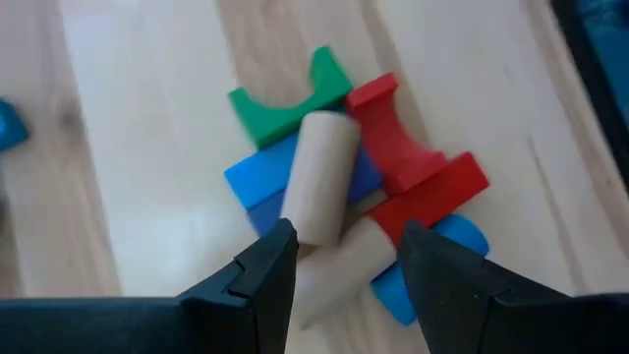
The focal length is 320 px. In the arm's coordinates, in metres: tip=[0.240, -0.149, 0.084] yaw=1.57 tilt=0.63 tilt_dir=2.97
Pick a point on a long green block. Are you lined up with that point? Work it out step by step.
Long green block: at (269, 122)
Where the gripper would land if lowered vertically: (330, 242)
Error right in the picture ~ -0.029 m
Error up in the picture ~ 0.059 m
Picture right, in the arm's axes = (cos(yaw), sin(yaw)) = (cos(1.57), sin(1.57)) = (0.001, 1.000)
Picture up, in the arm's axes = (-sin(yaw), cos(yaw)) = (-1.000, 0.001)
Move = error right * picture right + error up * picture up = -0.029 * (0.001, 1.000) + 0.059 * (-1.000, 0.001) = (-0.059, -0.029) m
Goal = tip + move = (0.240, -0.149) + (-0.059, -0.029) = (0.181, -0.178) m
Length of the move = sqrt((-0.059)**2 + (-0.029)**2) = 0.066 m
Lined up (within 0.02 m)? 0.066 >= 0.02, so no
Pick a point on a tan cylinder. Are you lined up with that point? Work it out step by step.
Tan cylinder: at (315, 198)
Where the gripper would land if lowered vertically: (330, 242)
Error right in the picture ~ -0.007 m
Error up in the picture ~ 0.019 m
Picture right, in the arm's axes = (cos(yaw), sin(yaw)) = (cos(1.57), sin(1.57)) = (0.001, 1.000)
Picture up, in the arm's axes = (-sin(yaw), cos(yaw)) = (-1.000, 0.001)
Move = error right * picture right + error up * picture up = -0.007 * (0.001, 1.000) + 0.019 * (-1.000, 0.001) = (-0.019, -0.007) m
Goal = tip + move = (0.240, -0.149) + (-0.019, -0.007) = (0.221, -0.156) m
Length of the move = sqrt((-0.019)**2 + (-0.007)**2) = 0.02025 m
Lined up (within 0.02 m)? 0.02025 >= 0.02, so no
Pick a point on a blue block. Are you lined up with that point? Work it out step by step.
Blue block: at (455, 226)
Where the gripper would land if lowered vertically: (330, 242)
Error right in the picture ~ 0.070 m
Error up in the picture ~ 0.010 m
Picture right, in the arm's axes = (cos(yaw), sin(yaw)) = (cos(1.57), sin(1.57)) = (0.001, 1.000)
Picture up, in the arm's axes = (-sin(yaw), cos(yaw)) = (-1.000, 0.001)
Move = error right * picture right + error up * picture up = 0.070 * (0.001, 1.000) + 0.010 * (-1.000, 0.001) = (-0.010, 0.070) m
Goal = tip + move = (0.240, -0.149) + (-0.010, 0.070) = (0.230, -0.079) m
Length of the move = sqrt((-0.010)**2 + 0.070**2) = 0.071 m
Lined up (within 0.02 m)? 0.071 >= 0.02, so no
